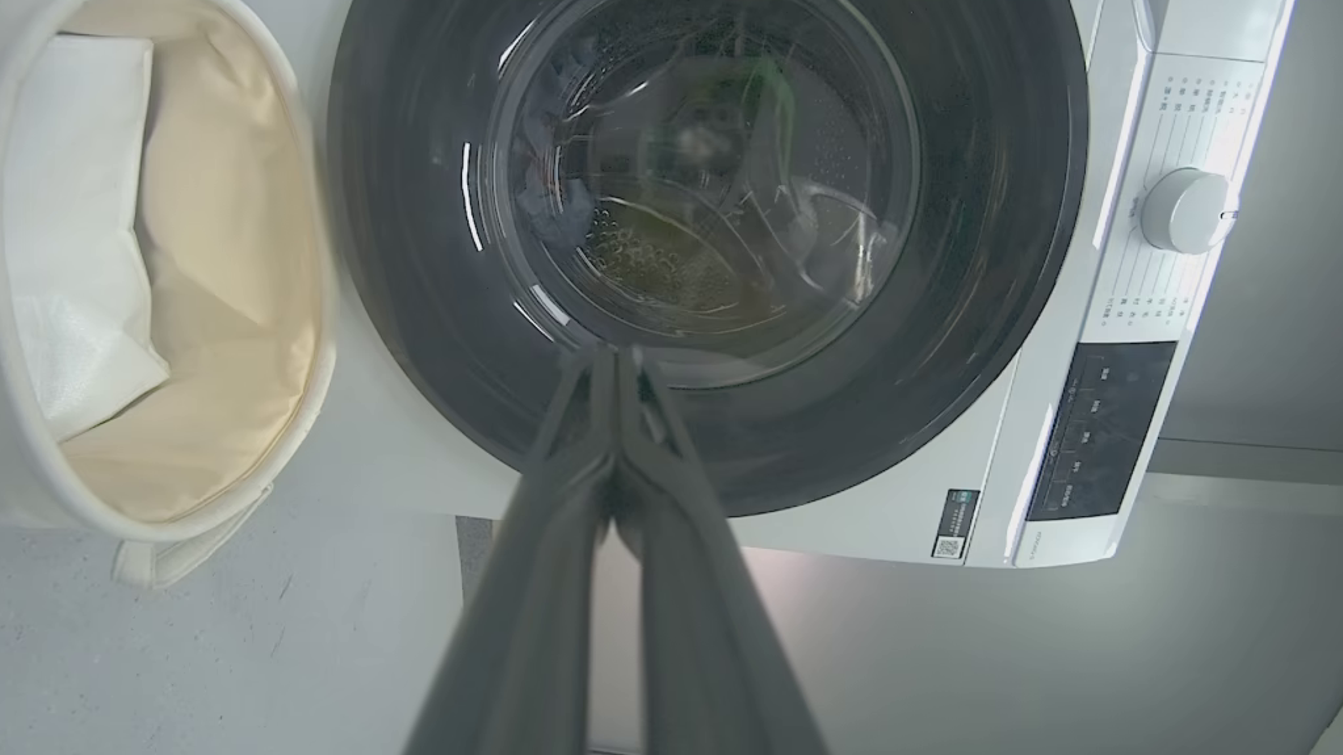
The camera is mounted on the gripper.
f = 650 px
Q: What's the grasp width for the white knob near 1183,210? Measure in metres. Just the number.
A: 0.055
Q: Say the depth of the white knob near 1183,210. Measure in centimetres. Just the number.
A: 43.6
